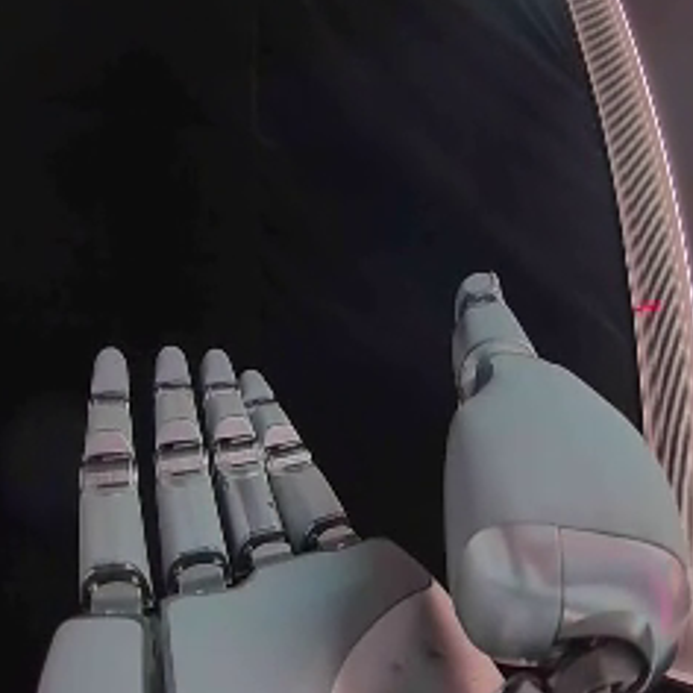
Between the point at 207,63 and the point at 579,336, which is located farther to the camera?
the point at 579,336

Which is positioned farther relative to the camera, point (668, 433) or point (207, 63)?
point (668, 433)

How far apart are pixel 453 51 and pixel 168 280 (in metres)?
0.821

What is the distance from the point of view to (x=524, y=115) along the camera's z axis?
987 millimetres

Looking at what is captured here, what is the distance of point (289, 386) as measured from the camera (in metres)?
0.604

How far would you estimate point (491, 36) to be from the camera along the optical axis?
972mm

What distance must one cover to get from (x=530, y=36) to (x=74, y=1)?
4.253 ft

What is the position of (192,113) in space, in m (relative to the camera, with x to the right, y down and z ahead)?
(-0.252, -0.299, 0.571)

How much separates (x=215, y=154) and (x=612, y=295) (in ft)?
3.923

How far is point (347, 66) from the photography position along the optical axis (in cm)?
72.0

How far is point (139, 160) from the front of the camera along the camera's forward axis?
1.733 ft

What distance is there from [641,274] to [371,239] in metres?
1.065

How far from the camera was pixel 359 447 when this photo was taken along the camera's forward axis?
2.127ft

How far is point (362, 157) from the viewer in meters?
0.712

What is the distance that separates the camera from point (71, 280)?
473 mm

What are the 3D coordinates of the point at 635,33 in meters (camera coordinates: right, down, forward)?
(1.149, -0.982, 1.119)

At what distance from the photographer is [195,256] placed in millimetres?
558

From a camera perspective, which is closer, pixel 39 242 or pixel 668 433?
pixel 39 242

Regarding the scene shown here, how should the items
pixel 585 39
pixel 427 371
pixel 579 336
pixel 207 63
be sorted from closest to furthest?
pixel 207 63 → pixel 427 371 → pixel 579 336 → pixel 585 39

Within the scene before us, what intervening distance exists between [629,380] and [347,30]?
3.907ft

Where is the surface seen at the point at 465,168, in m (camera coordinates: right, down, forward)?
(0.269, -0.321, 0.840)

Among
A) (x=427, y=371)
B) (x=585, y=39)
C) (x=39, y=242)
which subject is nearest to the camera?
(x=39, y=242)

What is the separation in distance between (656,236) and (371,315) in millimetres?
1140
